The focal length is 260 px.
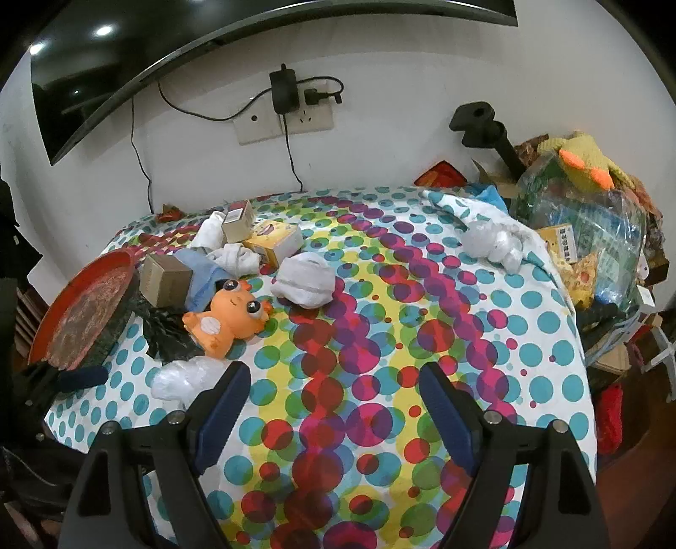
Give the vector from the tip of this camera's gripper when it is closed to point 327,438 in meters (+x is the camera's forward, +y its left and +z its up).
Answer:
(0.035, 0.006, -0.069)

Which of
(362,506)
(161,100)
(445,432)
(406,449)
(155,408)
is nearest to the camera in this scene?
(445,432)

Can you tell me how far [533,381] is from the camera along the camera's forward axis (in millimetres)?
159

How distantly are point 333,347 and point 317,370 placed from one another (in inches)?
0.98

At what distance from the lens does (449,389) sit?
0.088m

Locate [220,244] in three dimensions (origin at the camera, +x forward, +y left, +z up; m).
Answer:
(0.323, 0.151, 0.063)

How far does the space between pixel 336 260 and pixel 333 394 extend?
162 mm

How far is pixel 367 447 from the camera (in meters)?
0.156

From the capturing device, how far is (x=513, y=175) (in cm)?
34.4

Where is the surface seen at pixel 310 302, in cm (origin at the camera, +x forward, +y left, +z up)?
(23.3, 2.0, -1.0)

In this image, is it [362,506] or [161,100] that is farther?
[161,100]

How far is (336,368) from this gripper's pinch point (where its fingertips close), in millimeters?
81

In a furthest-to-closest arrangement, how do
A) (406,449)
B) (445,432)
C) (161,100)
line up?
(161,100), (406,449), (445,432)

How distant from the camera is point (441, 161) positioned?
384 millimetres

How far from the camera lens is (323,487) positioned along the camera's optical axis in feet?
0.456

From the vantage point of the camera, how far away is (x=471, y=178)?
0.395 metres

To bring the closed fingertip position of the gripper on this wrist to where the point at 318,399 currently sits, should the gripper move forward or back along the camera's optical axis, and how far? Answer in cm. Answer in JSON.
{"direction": "forward", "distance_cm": 5.9}

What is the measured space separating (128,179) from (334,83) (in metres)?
0.514

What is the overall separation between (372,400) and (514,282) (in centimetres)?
20.2

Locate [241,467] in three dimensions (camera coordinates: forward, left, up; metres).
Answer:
(0.152, 0.068, -0.131)

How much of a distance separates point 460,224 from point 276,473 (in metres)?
0.359

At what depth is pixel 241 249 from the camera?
11.80 inches

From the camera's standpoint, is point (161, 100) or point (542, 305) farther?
point (161, 100)

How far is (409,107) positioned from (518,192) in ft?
0.720

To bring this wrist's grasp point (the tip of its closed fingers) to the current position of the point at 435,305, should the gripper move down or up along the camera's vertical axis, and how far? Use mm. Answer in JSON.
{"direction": "up", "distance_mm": 23}

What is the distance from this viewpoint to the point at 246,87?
0.313m
